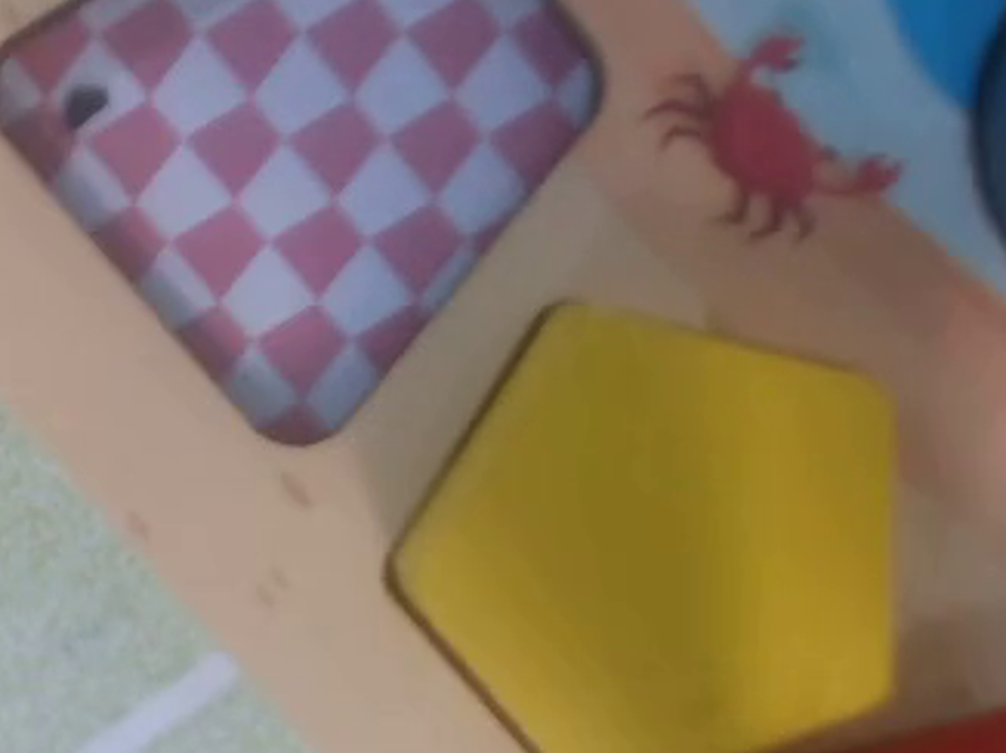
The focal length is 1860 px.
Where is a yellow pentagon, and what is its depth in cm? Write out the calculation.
Position in the image: (646, 553)
Endpoints: (426, 509), (892, 632)
Apparent size = sqrt((892 - 426)**2 + (632 - 509)**2) = 482 px
Actual size ~ 3.6 cm
Distance = focal length * actual size / apparent size = 1860 * 3.6 / 482 = 13.9 cm
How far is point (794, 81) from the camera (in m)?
0.134
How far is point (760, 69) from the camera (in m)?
0.134
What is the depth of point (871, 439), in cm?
13.8
